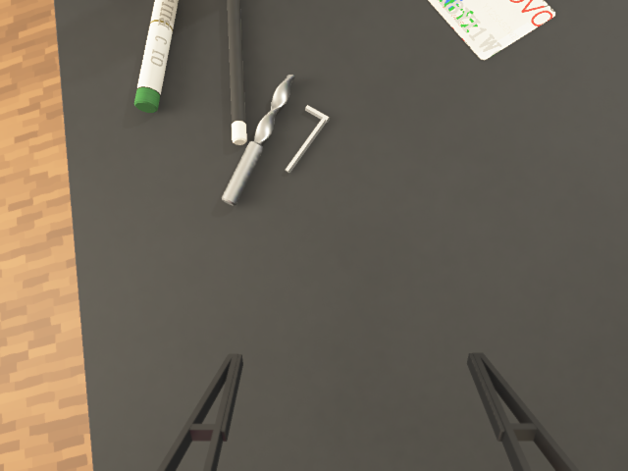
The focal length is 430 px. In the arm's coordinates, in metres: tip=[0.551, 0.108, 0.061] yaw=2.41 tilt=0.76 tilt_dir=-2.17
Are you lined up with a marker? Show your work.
Marker: at (155, 56)
Where the gripper would land if lowered straight down: (363, 352)
Error right in the image ≈ -0.130 m
Error up in the image ≈ 0.190 m
Image right, in the arm's axes = (cos(yaw), sin(yaw)) = (cos(2.41), sin(2.41)) = (-0.744, 0.668)
Image up, in the arm's axes = (-sin(yaw), cos(yaw)) = (-0.668, -0.744)
Move = error right × image right + error up × image up = -0.130 × (-0.744, 0.668) + 0.190 × (-0.668, -0.744) = (-0.030, -0.228) m
Goal = tip + move = (0.551, 0.108) + (-0.030, -0.228) = (0.521, -0.120) m
Distance to move = √((-0.030)² + (-0.228)²) = 0.230 m
Lined up (within 0.02 m)? 0.230 ≥ 0.02, so no
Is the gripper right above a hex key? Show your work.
Hex key: at (311, 136)
Where the gripper would land if lowered straight down: (363, 352)
Error right in the image ≈ -0.028 m
Error up in the image ≈ 0.128 m
Image right, in the arm's axes = (cos(yaw), sin(yaw)) = (cos(2.41), sin(2.41)) = (-0.744, 0.668)
Image up, in the arm's axes = (-sin(yaw), cos(yaw)) = (-0.668, -0.744)
Move = error right × image right + error up × image up = -0.028 × (-0.744, 0.668) + 0.128 × (-0.668, -0.744) = (-0.065, -0.114) m
Goal = tip + move = (0.551, 0.108) + (-0.065, -0.114) = (0.486, -0.006) m
Distance to move = √((-0.065)² + (-0.114)²) = 0.131 m
Lined up (within 0.02 m)? 0.131 ≥ 0.02, so no
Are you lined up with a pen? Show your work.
Pen: at (236, 73)
Where the gripper would land if lowered straight down: (363, 352)
Error right in the image ≈ -0.075 m
Error up in the image ≈ 0.175 m
Image right, in the arm's axes = (cos(yaw), sin(yaw)) = (cos(2.41), sin(2.41)) = (-0.744, 0.668)
Image up, in the arm's axes = (-sin(yaw), cos(yaw)) = (-0.668, -0.744)
Move = error right × image right + error up × image up = -0.075 × (-0.744, 0.668) + 0.175 × (-0.668, -0.744) = (-0.061, -0.180) m
Goal = tip + move = (0.551, 0.108) + (-0.061, -0.180) = (0.490, -0.072) m
Distance to move = √((-0.061)² + (-0.180)²) = 0.190 m
Lined up (within 0.02 m)? 0.190 ≥ 0.02, so no
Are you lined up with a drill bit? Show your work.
Drill bit: at (255, 145)
Where the gripper would land if lowered straight down: (363, 352)
Error right in the image ≈ -0.061 m
Error up in the image ≈ 0.122 m
Image right, in the arm's axes = (cos(yaw), sin(yaw)) = (cos(2.41), sin(2.41)) = (-0.744, 0.668)
Image up, in the arm's axes = (-sin(yaw), cos(yaw)) = (-0.668, -0.744)
Move = error right × image right + error up × image up = -0.061 × (-0.744, 0.668) + 0.122 × (-0.668, -0.744) = (-0.036, -0.132) m
Goal = tip + move = (0.551, 0.108) + (-0.036, -0.132) = (0.515, -0.024) m
Distance to move = √((-0.036)² + (-0.132)²) = 0.137 m
Lined up (within 0.02 m)? 0.137 ≥ 0.02, so no
